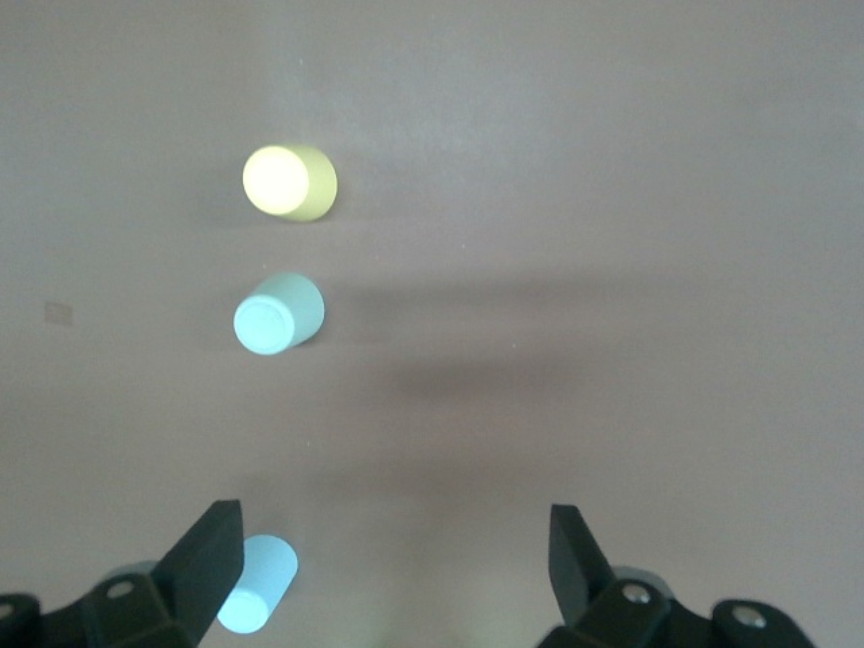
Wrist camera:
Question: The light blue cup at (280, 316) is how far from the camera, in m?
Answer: 0.471 m.

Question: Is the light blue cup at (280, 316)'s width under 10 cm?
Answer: Yes.

